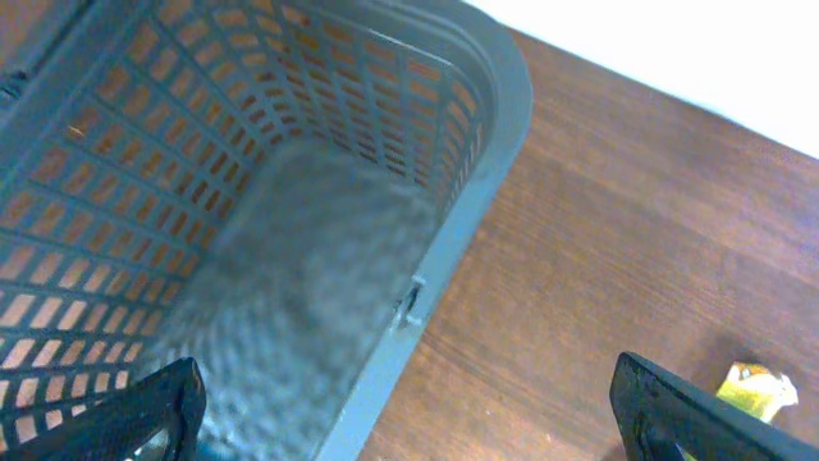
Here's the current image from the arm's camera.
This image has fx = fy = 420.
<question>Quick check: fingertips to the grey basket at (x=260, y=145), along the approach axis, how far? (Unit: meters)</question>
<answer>Approximately 0.402 m.</answer>
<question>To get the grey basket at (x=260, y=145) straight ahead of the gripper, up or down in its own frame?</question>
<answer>Down.</answer>
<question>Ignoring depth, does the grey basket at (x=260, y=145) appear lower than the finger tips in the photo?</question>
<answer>No.</answer>
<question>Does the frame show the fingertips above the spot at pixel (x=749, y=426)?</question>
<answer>Yes.</answer>
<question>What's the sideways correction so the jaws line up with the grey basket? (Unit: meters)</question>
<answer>Left by 0.174 m.</answer>
